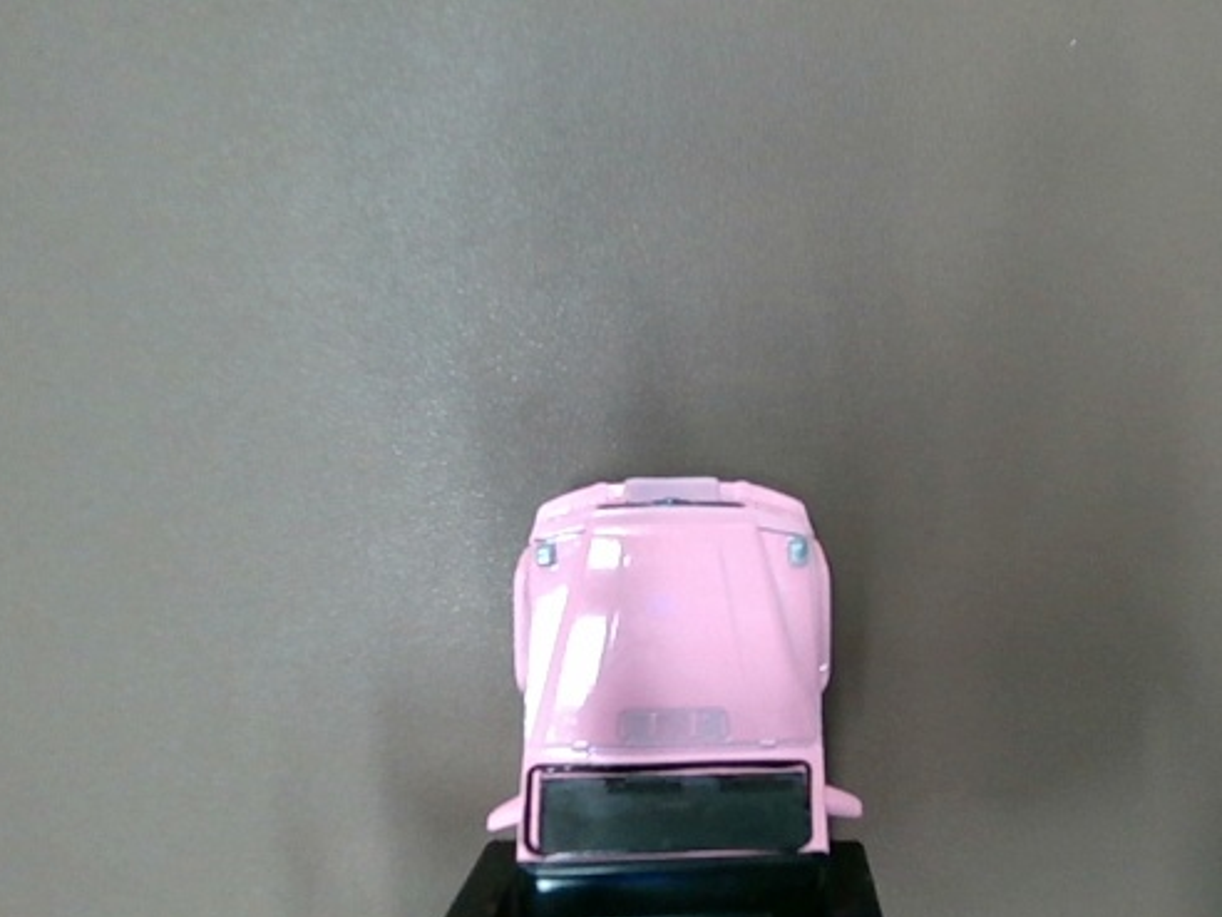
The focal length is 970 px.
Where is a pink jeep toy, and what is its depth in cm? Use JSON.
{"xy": [671, 595], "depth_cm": 14.7}
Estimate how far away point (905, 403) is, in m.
0.18
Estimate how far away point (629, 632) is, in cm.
14.6
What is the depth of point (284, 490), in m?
0.17
